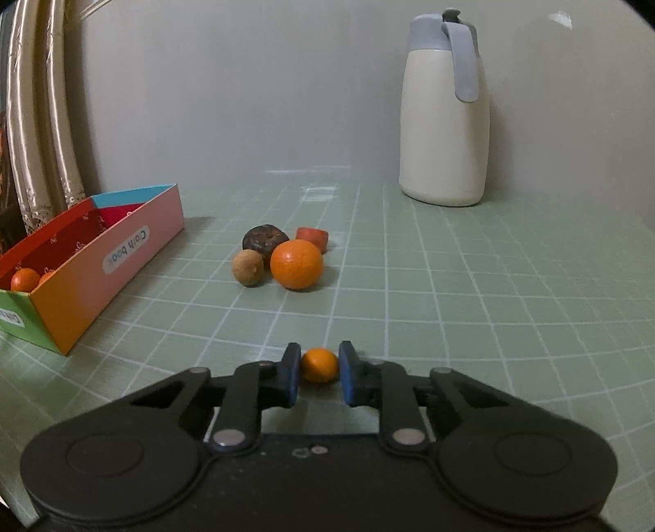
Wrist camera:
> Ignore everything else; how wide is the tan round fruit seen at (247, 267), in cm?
2.6 cm
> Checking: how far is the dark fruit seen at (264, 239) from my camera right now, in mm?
254 mm
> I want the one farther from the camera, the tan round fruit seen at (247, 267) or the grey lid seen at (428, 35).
the grey lid
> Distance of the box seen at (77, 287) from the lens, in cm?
18.3 cm
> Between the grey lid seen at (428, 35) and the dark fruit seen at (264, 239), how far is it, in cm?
32.3 cm
